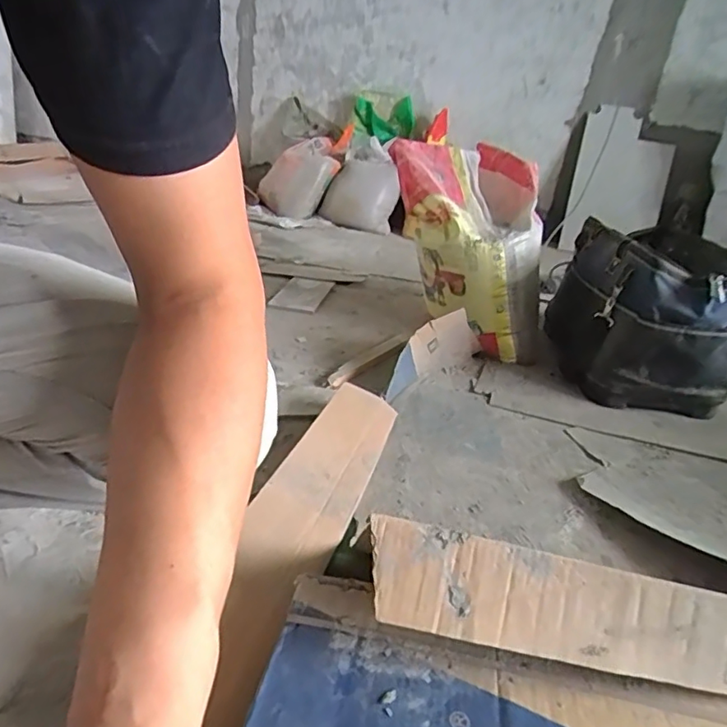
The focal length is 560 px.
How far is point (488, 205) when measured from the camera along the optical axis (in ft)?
4.411

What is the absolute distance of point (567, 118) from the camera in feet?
8.276

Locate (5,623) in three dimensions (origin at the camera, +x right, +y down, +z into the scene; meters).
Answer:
(-0.350, 0.254, 0.551)

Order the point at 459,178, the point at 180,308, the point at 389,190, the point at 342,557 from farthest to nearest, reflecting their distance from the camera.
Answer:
the point at 389,190
the point at 459,178
the point at 342,557
the point at 180,308

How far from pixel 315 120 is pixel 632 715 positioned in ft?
9.035

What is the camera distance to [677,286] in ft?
3.437

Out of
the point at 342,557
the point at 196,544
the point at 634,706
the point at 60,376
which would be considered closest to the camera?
the point at 196,544

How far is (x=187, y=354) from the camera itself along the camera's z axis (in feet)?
1.062

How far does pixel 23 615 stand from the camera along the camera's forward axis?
0.560 m

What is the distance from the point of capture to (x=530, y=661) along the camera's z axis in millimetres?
469

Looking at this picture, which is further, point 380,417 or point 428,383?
point 428,383

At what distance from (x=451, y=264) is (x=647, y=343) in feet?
1.413

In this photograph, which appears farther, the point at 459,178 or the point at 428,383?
the point at 459,178

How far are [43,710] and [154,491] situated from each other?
0.340 meters

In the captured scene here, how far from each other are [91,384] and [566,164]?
102.59 inches

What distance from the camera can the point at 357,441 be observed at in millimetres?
881

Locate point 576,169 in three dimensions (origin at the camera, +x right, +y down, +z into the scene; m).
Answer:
(0.944, -0.860, 2.501)

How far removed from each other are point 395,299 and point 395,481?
0.961 meters

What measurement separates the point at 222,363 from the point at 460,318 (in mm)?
916

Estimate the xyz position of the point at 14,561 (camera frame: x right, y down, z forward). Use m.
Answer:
(-0.378, 0.214, 0.611)

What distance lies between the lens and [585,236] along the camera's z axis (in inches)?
52.59

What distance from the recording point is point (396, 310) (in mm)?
1636
